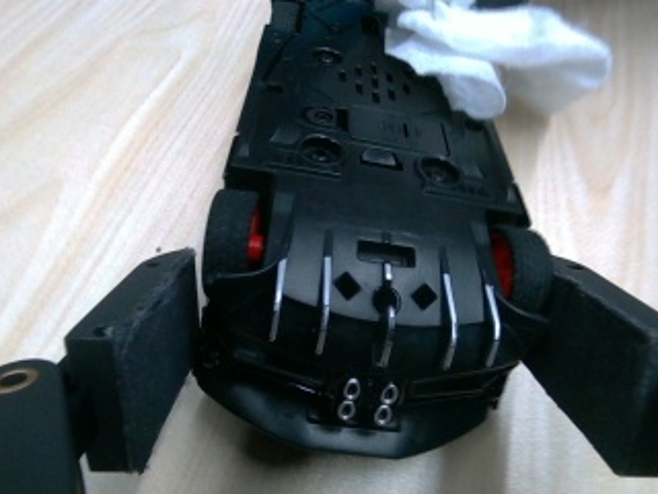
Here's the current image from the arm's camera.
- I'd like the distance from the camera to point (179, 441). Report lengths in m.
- Somewhere near 0.102 m.
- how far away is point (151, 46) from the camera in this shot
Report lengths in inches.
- 7.0 in.
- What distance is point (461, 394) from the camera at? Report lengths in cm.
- About 7.9 cm from the camera.
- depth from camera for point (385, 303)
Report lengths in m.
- Point (385, 303) sits about 0.070 m away.
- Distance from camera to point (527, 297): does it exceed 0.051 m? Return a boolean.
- True
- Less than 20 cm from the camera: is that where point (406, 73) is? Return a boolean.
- True
